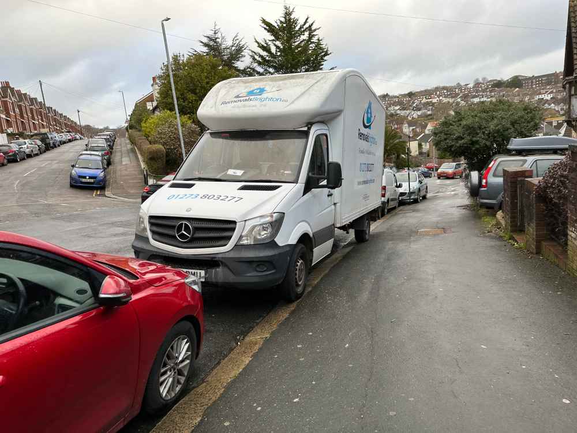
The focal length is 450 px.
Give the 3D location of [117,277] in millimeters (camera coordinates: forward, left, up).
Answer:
(2662, 1017, -362)

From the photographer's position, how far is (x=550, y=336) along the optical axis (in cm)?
418

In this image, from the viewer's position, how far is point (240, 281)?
4.77m

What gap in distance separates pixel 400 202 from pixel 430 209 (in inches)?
176

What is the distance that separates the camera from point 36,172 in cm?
3031

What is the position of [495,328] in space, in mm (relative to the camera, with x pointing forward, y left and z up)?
(4438, -2049, -1106)

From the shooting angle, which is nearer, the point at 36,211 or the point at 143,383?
the point at 143,383

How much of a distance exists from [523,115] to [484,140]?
1.98 metres

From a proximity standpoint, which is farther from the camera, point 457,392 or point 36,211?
point 36,211

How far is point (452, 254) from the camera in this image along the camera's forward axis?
7875 millimetres

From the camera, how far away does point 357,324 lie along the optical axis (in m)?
4.71

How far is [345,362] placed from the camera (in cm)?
385

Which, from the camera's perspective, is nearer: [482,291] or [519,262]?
[482,291]

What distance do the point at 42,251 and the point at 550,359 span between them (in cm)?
390

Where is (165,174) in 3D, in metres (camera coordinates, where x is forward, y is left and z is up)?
(27.55, 7.58, 2.57)

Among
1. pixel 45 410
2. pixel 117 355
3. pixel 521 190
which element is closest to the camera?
pixel 45 410

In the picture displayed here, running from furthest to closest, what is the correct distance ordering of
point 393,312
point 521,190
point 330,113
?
1. point 521,190
2. point 330,113
3. point 393,312

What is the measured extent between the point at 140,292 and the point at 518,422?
260 cm

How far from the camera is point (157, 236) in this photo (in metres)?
5.16

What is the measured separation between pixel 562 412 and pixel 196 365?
9.33 ft

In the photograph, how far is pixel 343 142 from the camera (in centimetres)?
698

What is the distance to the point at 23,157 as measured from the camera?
39.7m

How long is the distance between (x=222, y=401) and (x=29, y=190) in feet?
76.7
